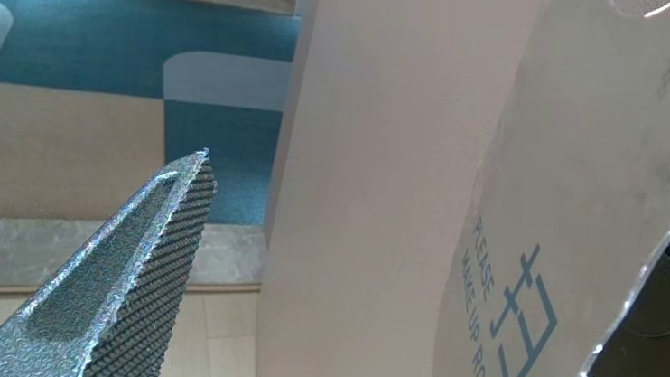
For this photo, is the sign at 597,181 or the point at 269,107 closer to the camera? Answer in a sentence.
For the sign at 597,181 versus the point at 269,107, closer to the camera is the sign at 597,181.
Given the point at 329,106 and the point at 244,118, return the one farther from the camera. Answer in a sentence.
Comparing how far the point at 329,106 and the point at 244,118 are from the camera, the farther is the point at 244,118.
Need depth of the point at 444,69 from the camera. Round it. Answer in a sentence.
The estimated depth of the point at 444,69 from the camera is 39 centimeters.
Please identify which of the point at 533,96 and the point at 303,278 is nearest the camera. Answer in a sentence.
Looking at the point at 533,96 and the point at 303,278, the camera sits closer to the point at 533,96.
What's the range from the camera to the point at 299,219? Round it. Answer in a sentence.
The point at 299,219 is at a depth of 90 centimeters.
From the sign at 597,181, how far is the point at 533,96? Round it. Answer in a sentence.
The direct distance between the sign at 597,181 and the point at 533,96 works out to 5 centimeters.
